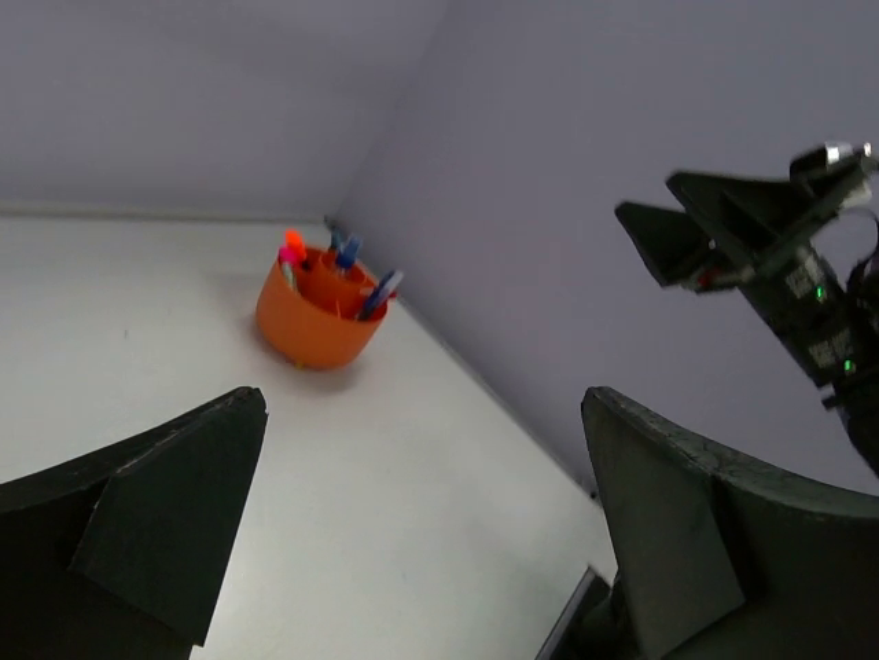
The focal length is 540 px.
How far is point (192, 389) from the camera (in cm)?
54.0
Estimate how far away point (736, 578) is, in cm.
7.3
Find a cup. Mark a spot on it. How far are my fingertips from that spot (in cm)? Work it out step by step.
Where the fingertips would meet: pixel (422, 396), depth ≈ 14.9 cm
Cup: pixel (319, 329), depth ≈ 61.3 cm
Forward = object depth − fingertip depth = 61.3 − 14.9 = 46.4 cm
Right of the fingertips ≈ -13.6 cm
Down from the fingertips ≈ -2.6 cm
Straight-line distance = √(forward² + right² + down²) = √(46.4² + (-13.6)² + (-2.6)²) = 48.4 cm
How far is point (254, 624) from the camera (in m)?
0.41
